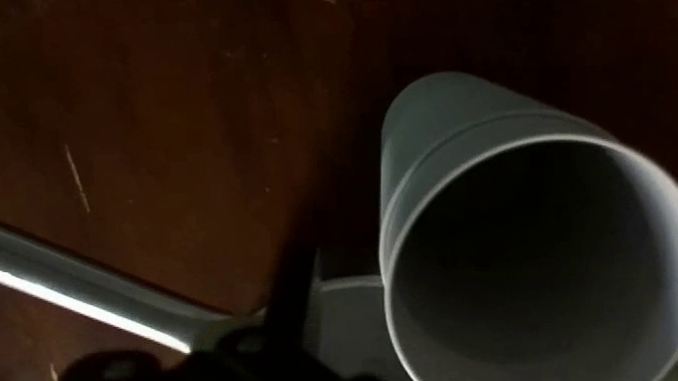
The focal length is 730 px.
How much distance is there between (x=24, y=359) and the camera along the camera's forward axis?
0.427 m

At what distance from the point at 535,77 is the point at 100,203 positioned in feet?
0.790

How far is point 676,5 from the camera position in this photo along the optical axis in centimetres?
37.0

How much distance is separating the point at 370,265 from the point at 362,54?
10.8cm

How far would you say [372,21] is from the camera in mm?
372

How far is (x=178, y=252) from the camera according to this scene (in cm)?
40.8

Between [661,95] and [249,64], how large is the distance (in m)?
0.220

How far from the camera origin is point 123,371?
0.108m

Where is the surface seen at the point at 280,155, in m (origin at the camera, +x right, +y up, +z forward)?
(-0.031, 0.019, 0.392)

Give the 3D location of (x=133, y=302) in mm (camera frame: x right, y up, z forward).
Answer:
(-89, -49, 324)

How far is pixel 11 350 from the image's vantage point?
1.393 feet

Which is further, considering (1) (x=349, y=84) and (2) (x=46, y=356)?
(2) (x=46, y=356)

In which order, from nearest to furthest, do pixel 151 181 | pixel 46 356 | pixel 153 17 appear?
pixel 153 17, pixel 151 181, pixel 46 356

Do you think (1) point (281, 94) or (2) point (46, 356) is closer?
(1) point (281, 94)

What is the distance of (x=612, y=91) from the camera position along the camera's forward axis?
38.3 centimetres

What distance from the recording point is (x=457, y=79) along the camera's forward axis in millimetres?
366

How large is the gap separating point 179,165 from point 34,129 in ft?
0.243

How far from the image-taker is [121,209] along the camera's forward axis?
0.400 m

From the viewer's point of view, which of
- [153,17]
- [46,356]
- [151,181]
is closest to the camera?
[153,17]

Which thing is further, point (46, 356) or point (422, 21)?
point (46, 356)

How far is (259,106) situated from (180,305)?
4.43 inches

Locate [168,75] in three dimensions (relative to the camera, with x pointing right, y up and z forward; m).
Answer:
(-0.086, 0.059, 0.379)

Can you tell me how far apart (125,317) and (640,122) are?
0.920 feet
